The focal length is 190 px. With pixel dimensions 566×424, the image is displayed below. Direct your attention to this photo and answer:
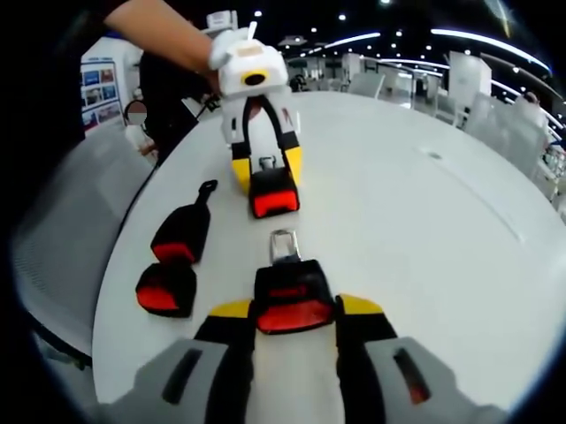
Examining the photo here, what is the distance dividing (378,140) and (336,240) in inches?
12.02

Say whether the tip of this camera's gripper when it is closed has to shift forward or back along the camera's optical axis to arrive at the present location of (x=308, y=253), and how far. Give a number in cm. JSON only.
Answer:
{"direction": "forward", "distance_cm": 3.3}

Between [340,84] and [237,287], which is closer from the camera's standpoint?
[237,287]

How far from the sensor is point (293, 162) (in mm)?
217

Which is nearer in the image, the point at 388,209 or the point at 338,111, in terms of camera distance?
the point at 388,209

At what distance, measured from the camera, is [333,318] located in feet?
0.322

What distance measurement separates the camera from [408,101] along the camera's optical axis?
3.656m

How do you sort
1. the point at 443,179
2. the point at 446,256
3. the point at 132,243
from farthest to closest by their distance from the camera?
the point at 443,179
the point at 132,243
the point at 446,256

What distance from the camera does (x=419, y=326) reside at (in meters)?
0.095

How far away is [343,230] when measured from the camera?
0.571 ft

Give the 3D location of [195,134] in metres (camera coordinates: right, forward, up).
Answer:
(-0.341, 0.575, 0.301)

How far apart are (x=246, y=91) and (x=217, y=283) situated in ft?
0.638

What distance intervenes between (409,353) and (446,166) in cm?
37.5

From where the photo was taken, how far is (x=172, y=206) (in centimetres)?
23.9

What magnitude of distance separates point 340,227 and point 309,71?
6.287 m

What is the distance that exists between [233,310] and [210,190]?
0.653 ft

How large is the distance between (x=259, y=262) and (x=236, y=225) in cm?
5.7

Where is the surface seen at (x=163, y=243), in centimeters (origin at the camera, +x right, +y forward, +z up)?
(-11.3, 13.9, -2.4)

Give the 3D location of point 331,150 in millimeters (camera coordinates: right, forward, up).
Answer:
(75, 317, 120)

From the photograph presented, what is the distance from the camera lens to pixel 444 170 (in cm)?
25.0

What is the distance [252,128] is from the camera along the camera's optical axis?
0.495 meters

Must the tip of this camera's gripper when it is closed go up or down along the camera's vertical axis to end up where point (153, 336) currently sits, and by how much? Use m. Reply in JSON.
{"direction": "down", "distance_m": 0.040}

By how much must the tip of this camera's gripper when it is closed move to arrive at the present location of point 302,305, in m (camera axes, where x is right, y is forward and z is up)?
(0.004, -0.026, 0.011)

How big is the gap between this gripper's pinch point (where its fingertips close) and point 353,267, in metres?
0.056

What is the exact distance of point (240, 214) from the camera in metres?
0.207

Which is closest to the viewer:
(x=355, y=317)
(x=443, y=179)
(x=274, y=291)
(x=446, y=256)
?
(x=355, y=317)

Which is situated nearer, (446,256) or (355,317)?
(355,317)
